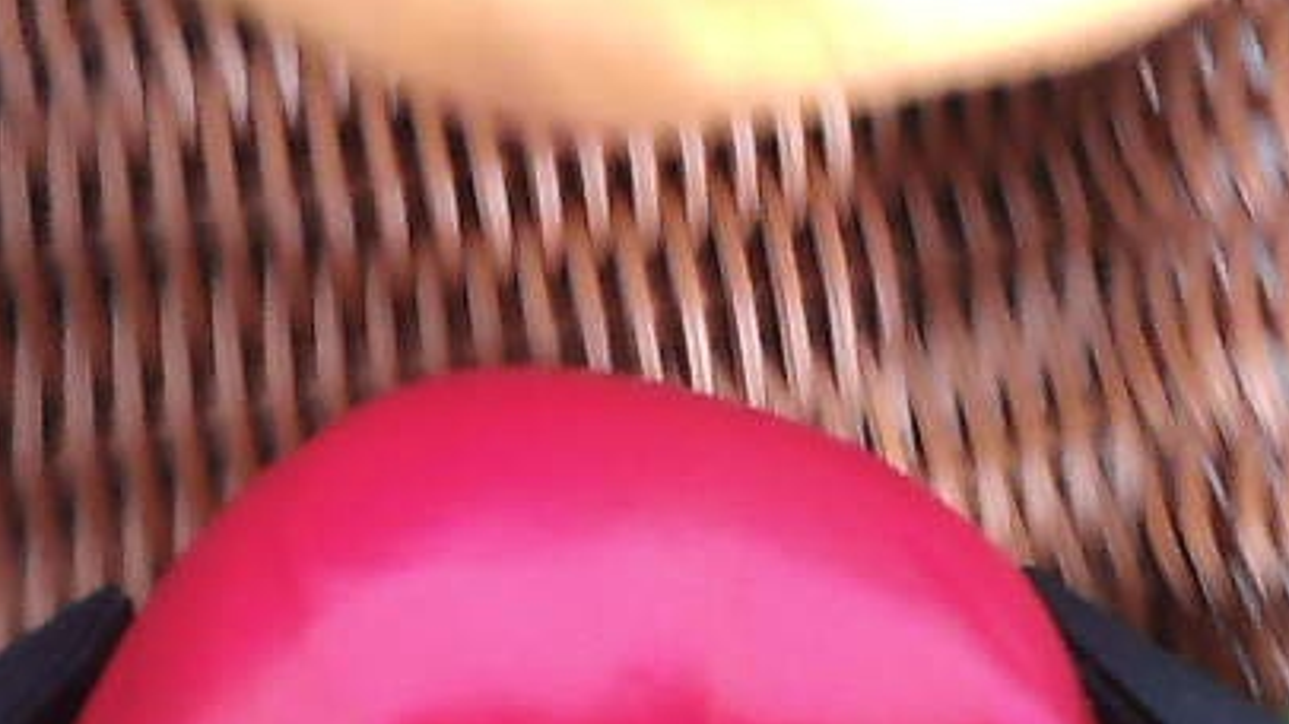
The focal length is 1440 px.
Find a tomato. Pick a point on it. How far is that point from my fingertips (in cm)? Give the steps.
Where the fingertips would meet: at (587, 621), depth ≈ 12.3 cm
Tomato: at (620, 662), depth ≈ 7.9 cm
Forward = object depth - fingertip depth = 7.9 - 12.3 = -4.4 cm
Right of the fingertips ≈ 0.1 cm
Down from the fingertips ≈ -0.8 cm
Total distance = √(forward² + right² + down²) = √((-4.4)² + 0.1² + (-0.8)²) = 4.5 cm
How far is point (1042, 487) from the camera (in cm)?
15.6
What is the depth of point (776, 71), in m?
0.102
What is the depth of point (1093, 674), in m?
0.101
